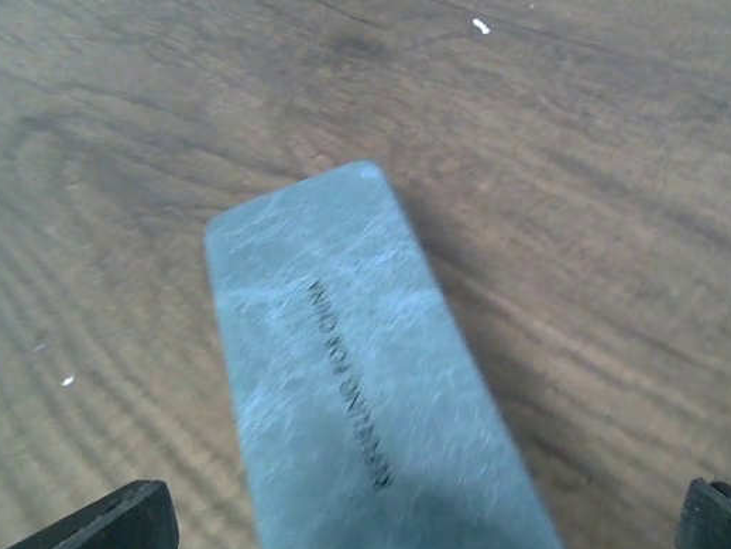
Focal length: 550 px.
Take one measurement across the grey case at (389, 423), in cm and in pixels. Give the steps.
Physical size ≈ 6.6 cm
Edge pixels: (241, 452), (493, 403)
Apparent size = √((493 − 241)² + (452 − 403)²) = 257 px
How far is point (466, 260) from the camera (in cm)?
20.4
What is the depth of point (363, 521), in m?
0.127
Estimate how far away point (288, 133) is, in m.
0.259
